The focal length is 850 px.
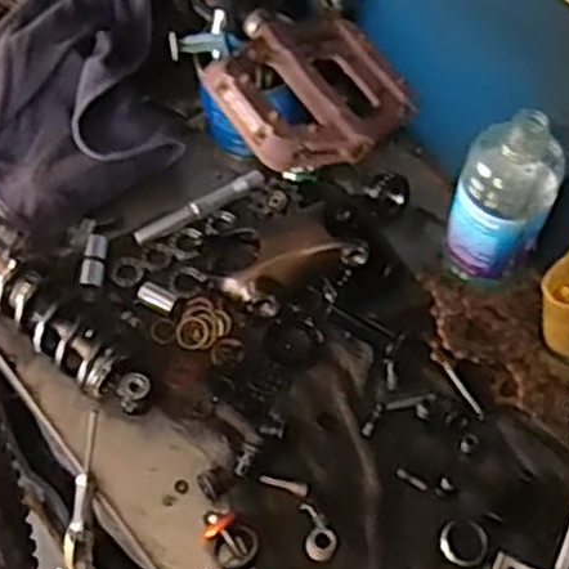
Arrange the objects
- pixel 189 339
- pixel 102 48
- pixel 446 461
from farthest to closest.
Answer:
pixel 102 48 → pixel 189 339 → pixel 446 461

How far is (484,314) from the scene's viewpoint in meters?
0.70

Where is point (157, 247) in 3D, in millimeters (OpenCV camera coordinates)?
(-111, -32, 743)

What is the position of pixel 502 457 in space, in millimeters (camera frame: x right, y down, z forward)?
(168, 134, 648)

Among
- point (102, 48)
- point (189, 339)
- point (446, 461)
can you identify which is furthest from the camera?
point (102, 48)

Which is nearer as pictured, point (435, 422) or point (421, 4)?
point (435, 422)

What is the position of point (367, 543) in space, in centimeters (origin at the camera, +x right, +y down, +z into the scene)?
(6.0, 18.8, 60.7)

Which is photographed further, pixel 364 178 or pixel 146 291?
pixel 364 178

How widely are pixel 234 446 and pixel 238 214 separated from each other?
8.73 inches

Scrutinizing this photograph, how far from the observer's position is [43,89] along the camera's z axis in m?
0.76

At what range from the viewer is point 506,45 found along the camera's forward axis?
2.163 feet

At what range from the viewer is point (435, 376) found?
67.5cm

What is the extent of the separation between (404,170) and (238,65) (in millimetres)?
341

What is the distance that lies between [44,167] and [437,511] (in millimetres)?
432

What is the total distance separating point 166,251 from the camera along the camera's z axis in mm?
743

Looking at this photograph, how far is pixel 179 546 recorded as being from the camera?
1.979 ft

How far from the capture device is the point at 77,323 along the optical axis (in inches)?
26.04

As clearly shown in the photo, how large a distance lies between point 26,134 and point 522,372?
0.48 meters

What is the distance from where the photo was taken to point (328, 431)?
2.159 ft

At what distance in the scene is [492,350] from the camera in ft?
2.24

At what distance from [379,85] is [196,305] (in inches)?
10.64

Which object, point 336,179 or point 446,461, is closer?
point 446,461

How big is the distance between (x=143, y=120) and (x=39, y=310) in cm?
21.5
